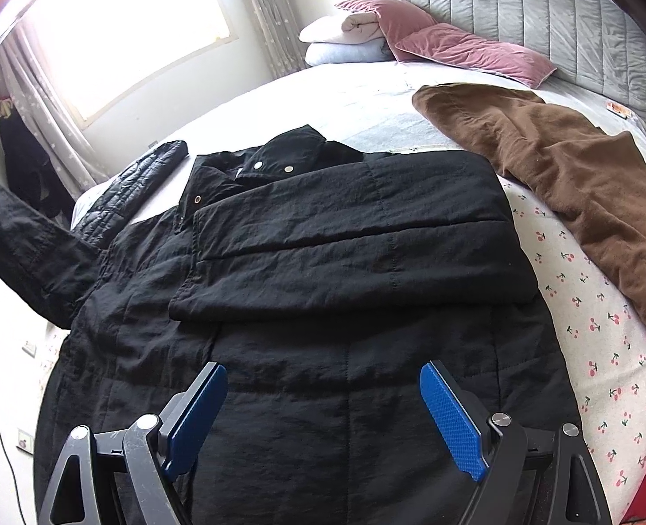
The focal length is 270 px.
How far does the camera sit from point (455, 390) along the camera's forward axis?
8.3 centimetres

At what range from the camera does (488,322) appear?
0.564 feet

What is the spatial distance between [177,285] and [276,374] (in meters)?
0.160

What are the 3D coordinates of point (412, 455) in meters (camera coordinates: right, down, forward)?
(0.056, 0.118, 0.131)

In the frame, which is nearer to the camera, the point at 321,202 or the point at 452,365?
the point at 452,365

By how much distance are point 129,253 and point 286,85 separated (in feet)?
3.338

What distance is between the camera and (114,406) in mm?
200

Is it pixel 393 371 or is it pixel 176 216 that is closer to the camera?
pixel 393 371

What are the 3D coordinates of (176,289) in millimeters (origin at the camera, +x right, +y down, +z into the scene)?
(-161, 26, 266)

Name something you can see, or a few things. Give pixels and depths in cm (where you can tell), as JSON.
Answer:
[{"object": "brown garment", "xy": [568, 192]}, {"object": "large black coat", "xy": [324, 289], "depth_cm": 21.0}, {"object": "cherry-print sheet", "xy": [590, 333]}]

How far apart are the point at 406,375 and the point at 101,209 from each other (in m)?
0.776

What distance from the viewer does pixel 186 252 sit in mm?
297

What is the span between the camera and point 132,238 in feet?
1.137

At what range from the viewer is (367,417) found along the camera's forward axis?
0.156 metres

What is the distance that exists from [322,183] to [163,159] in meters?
0.582

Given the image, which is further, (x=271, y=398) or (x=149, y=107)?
(x=149, y=107)

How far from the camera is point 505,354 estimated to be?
153mm

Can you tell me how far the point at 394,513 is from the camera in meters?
0.108
